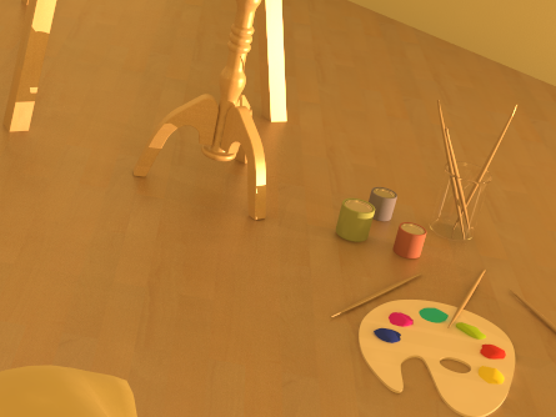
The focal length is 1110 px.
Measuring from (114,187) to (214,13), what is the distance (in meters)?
1.54

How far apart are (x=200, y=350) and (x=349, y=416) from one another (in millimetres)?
282

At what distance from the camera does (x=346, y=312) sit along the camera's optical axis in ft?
7.18

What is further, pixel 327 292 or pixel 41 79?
pixel 41 79

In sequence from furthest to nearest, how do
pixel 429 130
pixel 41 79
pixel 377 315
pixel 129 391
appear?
pixel 429 130 > pixel 41 79 > pixel 377 315 > pixel 129 391

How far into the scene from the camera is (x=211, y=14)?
3.84 metres

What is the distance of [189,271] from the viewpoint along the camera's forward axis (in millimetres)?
2206

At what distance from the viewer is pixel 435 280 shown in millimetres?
2389

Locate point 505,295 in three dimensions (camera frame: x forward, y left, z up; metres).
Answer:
(2.39, -0.47, -0.18)

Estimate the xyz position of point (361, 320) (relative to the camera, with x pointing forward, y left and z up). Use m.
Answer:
(2.18, -0.16, -0.21)

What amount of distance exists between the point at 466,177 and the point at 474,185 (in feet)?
0.33

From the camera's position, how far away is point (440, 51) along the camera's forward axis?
12.9 ft

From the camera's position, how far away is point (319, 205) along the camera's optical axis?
261 centimetres

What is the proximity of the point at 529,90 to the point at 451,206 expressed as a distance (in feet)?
4.34

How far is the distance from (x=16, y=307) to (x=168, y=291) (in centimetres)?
30

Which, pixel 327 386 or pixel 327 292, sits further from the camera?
pixel 327 292

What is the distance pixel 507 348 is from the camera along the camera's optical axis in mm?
2184

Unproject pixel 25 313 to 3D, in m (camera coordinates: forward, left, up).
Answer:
(1.95, 0.45, -0.19)

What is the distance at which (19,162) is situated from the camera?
2.49m

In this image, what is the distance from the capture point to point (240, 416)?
1820 millimetres

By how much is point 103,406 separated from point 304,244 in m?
1.31

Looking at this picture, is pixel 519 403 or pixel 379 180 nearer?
pixel 519 403

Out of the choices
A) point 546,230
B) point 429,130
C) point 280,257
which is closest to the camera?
point 280,257
